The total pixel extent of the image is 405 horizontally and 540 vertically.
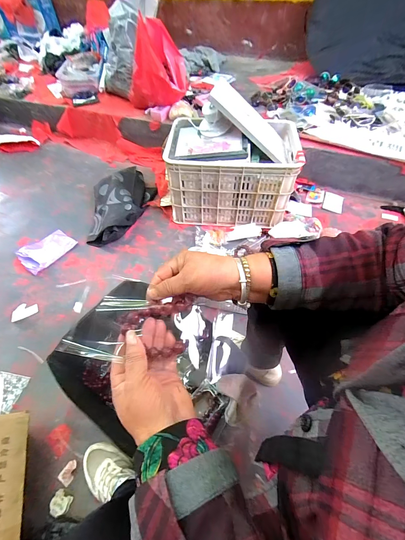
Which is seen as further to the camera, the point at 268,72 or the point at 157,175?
the point at 268,72

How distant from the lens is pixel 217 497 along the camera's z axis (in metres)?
0.200

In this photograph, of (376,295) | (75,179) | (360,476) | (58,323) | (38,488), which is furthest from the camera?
(75,179)

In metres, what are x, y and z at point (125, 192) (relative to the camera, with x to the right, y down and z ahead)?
(-0.329, -0.329, 1.063)

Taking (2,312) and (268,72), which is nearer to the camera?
(2,312)

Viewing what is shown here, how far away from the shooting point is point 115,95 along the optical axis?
5.343 ft

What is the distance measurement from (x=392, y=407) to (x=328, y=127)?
4.767ft

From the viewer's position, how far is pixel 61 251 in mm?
1041

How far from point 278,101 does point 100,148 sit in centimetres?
110.7

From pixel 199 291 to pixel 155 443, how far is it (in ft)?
0.523

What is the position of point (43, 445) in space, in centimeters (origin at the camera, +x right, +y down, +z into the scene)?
(-41.1, 45.2, 63.9)

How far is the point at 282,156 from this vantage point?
3.435 feet

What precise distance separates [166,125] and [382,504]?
155.7 centimetres

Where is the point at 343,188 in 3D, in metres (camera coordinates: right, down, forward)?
(0.676, -0.391, 1.220)

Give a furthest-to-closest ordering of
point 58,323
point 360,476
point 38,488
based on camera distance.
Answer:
point 58,323
point 38,488
point 360,476

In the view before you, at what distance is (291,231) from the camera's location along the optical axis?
1042 mm

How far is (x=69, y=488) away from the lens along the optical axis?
0.582 meters

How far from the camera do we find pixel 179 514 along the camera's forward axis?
0.616 feet

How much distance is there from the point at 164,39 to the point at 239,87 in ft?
2.042

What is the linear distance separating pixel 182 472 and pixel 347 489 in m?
0.122

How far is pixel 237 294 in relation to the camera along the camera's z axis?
31.8 cm

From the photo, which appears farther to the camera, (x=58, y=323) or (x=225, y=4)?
(x=225, y=4)

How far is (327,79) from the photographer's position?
5.029ft
